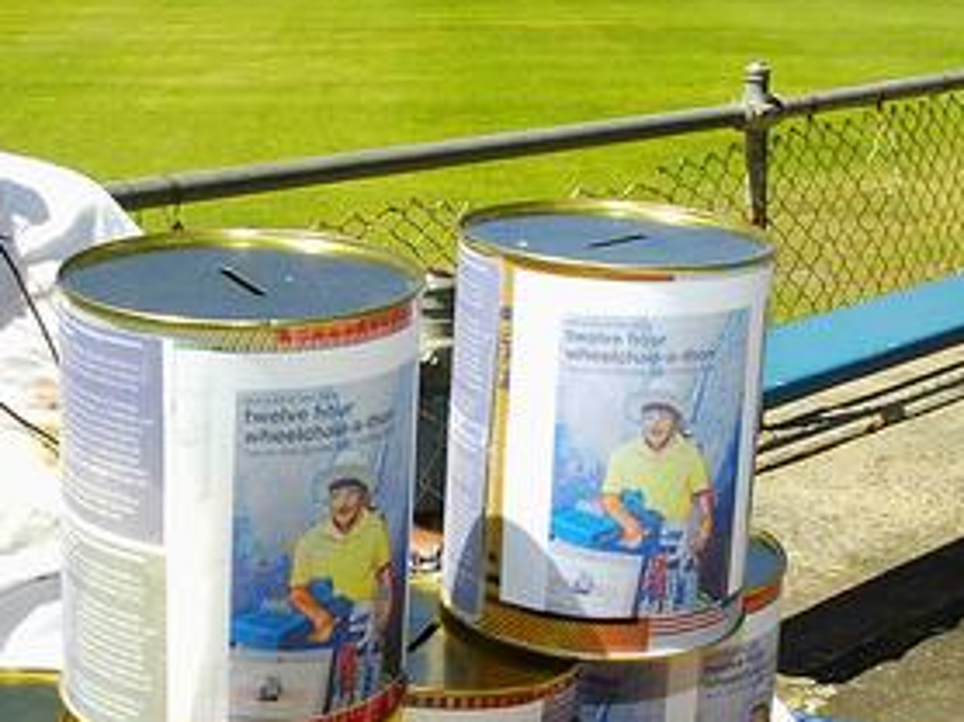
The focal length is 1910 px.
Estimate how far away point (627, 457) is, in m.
1.64
